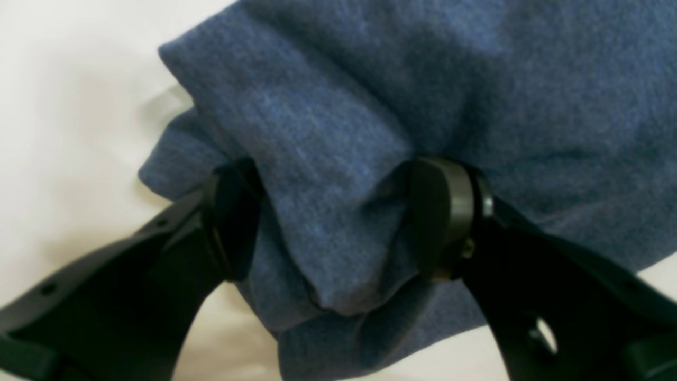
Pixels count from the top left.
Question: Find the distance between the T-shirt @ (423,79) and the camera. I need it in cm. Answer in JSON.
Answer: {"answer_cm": 8.3}

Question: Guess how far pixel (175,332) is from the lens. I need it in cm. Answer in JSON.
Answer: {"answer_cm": 7.3}

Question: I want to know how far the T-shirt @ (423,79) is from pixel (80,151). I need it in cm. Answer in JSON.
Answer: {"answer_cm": 15.1}

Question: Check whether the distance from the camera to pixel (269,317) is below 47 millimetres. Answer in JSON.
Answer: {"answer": false}

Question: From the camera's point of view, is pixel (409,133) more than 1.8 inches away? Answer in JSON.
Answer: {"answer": true}

